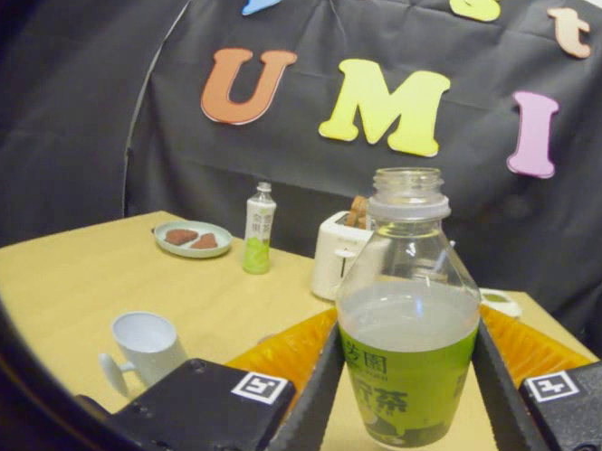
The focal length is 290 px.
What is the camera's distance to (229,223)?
2.935ft

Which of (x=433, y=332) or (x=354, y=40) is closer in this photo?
(x=433, y=332)

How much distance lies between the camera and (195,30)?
33.86 inches

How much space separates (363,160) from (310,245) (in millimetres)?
309

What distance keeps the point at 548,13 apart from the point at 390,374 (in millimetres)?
1266

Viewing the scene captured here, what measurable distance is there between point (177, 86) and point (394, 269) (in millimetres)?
1114

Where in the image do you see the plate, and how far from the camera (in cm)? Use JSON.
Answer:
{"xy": [191, 239], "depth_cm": 72.9}

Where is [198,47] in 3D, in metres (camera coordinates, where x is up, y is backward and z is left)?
(0.715, -0.862, 0.477)

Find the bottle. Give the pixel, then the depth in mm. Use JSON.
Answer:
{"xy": [407, 314], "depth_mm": 97}

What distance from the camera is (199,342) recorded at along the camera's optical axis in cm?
35.9

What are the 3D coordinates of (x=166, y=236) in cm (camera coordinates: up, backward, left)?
(-4.2, -70.1, 36.2)

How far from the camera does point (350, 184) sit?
77.3 cm

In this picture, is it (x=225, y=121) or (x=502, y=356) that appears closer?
(x=502, y=356)

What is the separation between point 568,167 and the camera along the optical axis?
566mm

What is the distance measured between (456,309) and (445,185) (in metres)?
0.695

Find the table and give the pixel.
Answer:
(75,277)

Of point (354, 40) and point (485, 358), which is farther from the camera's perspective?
point (354, 40)

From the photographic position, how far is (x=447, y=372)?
0.318 feet

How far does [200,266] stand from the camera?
0.627 metres

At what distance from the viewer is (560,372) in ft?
0.168
